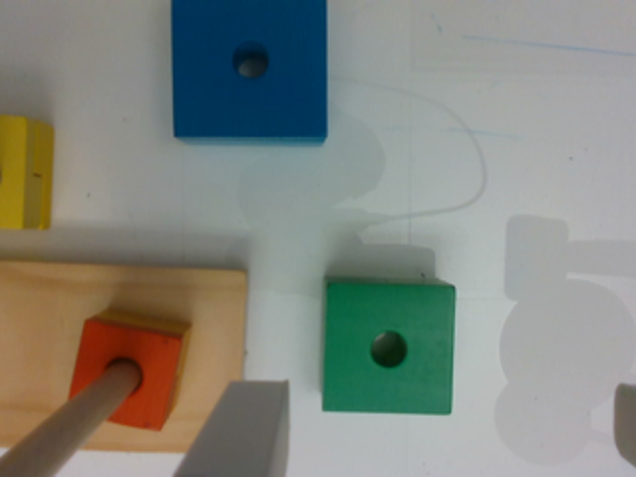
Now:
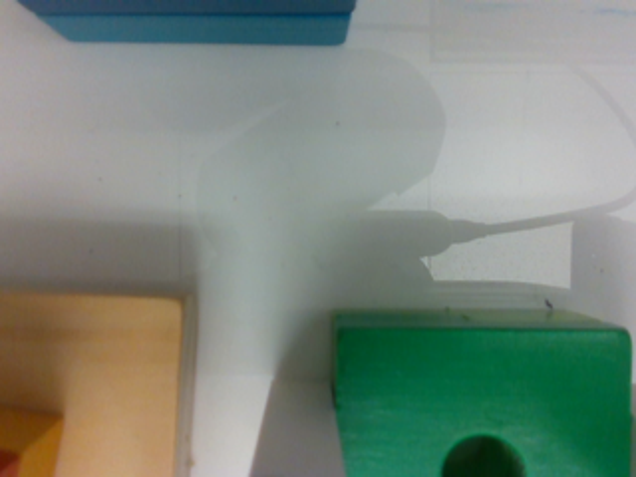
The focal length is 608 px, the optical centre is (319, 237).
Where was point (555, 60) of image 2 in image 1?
[426, 152]
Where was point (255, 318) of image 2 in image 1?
[277, 281]
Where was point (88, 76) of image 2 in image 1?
[194, 160]
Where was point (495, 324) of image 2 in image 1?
[388, 281]
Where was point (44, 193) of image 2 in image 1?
[172, 219]
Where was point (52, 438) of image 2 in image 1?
[189, 333]
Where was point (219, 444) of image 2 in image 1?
[260, 343]
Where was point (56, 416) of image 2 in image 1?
[189, 324]
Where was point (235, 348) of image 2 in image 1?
[267, 296]
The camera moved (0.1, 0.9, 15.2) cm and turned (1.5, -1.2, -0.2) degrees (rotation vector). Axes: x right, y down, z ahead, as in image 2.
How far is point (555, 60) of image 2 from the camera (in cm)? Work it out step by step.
In image 1: (426, 152)
Lens distortion: small
With the camera's turn undone = (426, 152) rotated by (-1.5, 1.2, 0.2) degrees = (439, 168)
Parallax in x = 439 - 555 = -116 px
Pixels from centre = 439 - 319 = 120 px
Depth = (focal length * move right - pixels from centre * move ahead) / parallax = (608 * 0.1 - 120 * 15.2) / (-116) = (60.8 - 1824) / (-116) = -1763.2 / (-116) = 15.2 cm
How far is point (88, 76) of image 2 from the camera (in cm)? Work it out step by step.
In image 1: (194, 160)
Lens distortion: small
With the camera's turn undone = (194, 160) rotated by (-1.5, 1.2, 0.2) degrees = (208, 176)
Parallax in x = 208 - 88 = 120 px
Pixels from centre = 208 - 319 = -111 px
Depth = (focal length * move right - pixels from centre * move ahead) / parallax = (608 * 0.1 - (-111) * 15.2) / 120 = (60.8 - (-1687.2)) / 120 = 1748 / 120 = 14.6 cm
